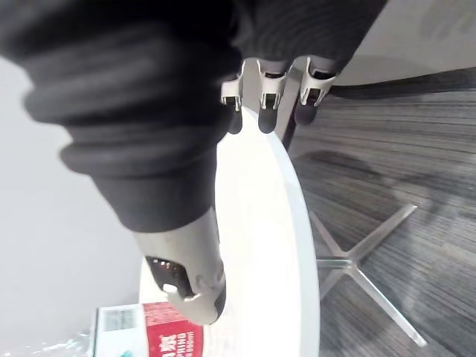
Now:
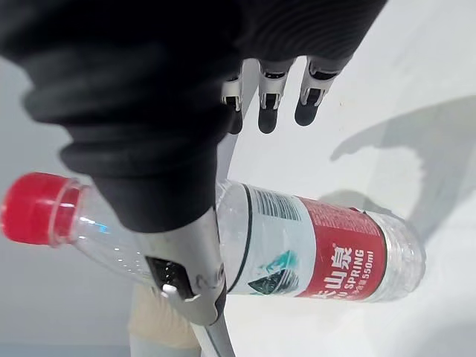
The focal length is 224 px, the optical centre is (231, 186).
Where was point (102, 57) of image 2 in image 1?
on the gripper
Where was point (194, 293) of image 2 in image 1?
on the gripper
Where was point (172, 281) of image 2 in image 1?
on the gripper
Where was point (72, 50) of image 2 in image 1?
on the gripper
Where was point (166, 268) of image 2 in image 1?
on the gripper
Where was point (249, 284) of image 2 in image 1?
out of view
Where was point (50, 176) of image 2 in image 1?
out of view
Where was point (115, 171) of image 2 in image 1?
on the gripper
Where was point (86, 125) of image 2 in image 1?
on the gripper
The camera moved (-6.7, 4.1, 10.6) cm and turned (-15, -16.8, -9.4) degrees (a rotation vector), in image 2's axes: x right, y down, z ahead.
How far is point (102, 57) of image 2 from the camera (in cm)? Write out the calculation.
Same point in image 1: it moves with the camera, so can't triangulate
Estimated depth ≈ 4.2 cm
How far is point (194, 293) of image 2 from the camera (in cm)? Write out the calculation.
Same point in image 1: it moves with the camera, so can't triangulate
Estimated depth ≈ 7.9 cm
